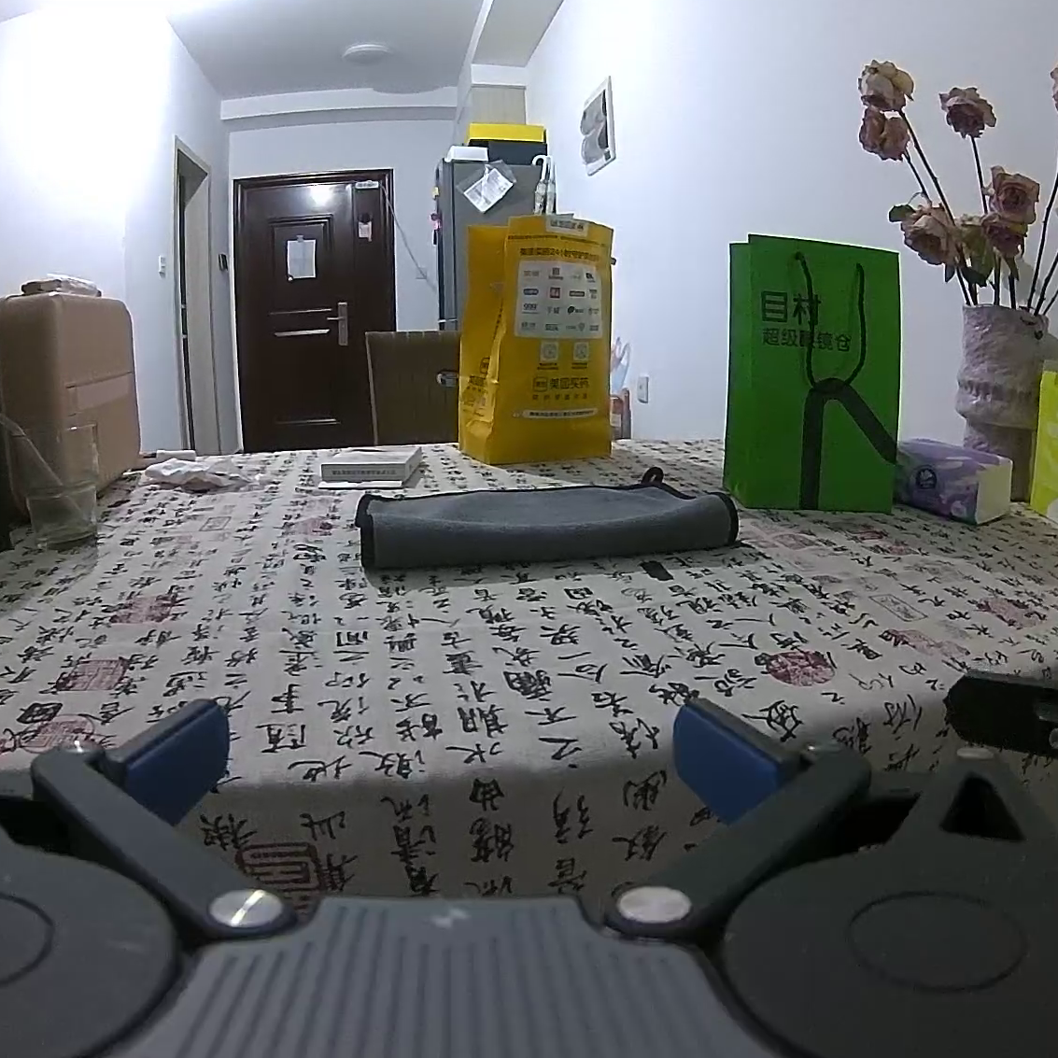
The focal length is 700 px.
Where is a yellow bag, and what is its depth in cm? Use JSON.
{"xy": [537, 317], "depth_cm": 81.2}
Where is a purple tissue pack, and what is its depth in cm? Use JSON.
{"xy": [957, 482], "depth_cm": 58.5}
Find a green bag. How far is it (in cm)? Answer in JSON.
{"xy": [817, 314], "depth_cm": 59.6}
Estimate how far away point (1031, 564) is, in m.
0.462
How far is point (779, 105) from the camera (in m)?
1.228
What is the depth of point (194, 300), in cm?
408.1
